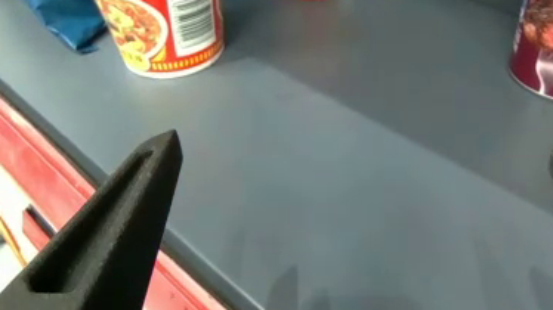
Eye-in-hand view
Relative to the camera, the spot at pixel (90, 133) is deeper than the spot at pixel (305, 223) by 5 cm.
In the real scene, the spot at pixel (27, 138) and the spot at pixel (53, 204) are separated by 4 cm, point to point.
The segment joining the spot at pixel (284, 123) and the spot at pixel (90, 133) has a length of 10 cm.
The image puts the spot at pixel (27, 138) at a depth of 28 cm.
